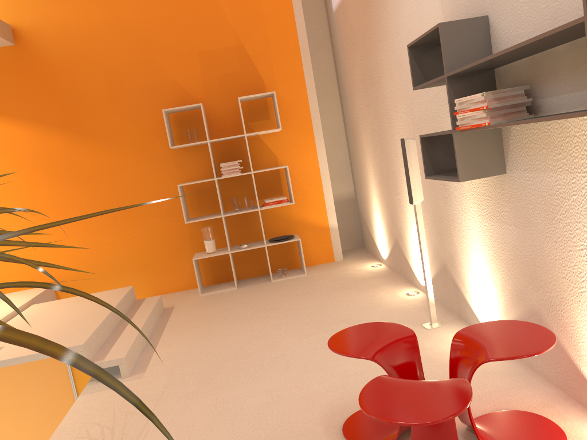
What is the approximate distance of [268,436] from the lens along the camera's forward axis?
8.23ft

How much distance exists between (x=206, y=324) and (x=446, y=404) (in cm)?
306

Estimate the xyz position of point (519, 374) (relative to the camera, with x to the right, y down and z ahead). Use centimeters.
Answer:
(119, 82, 268)

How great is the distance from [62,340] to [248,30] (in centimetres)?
371

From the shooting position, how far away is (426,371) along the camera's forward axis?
289 cm

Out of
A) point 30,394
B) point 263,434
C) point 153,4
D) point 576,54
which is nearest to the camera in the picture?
point 576,54

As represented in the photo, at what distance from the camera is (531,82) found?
2245 mm

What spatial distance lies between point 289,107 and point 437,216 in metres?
2.63

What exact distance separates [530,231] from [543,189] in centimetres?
26

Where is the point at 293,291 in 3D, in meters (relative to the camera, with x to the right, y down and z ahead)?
(0.00, 0.71, 5.01)

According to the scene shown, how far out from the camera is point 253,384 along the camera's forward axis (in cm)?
311

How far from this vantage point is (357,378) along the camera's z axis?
2.95 m

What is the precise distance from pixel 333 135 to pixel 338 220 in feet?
3.50

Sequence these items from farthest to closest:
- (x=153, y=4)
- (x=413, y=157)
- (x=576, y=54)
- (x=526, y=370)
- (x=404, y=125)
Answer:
(x=153, y=4) → (x=404, y=125) → (x=413, y=157) → (x=526, y=370) → (x=576, y=54)

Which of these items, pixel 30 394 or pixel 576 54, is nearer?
pixel 576 54

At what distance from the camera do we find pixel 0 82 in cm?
539

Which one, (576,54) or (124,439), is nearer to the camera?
(576,54)

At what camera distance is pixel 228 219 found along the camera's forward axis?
19.1ft

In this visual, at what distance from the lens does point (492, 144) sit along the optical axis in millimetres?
2575

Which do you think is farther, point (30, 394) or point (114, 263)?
point (114, 263)

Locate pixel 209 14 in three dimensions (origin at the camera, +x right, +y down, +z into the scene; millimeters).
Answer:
(-914, -2236, 5531)

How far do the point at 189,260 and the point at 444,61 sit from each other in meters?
4.03

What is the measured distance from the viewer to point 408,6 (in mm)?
3492
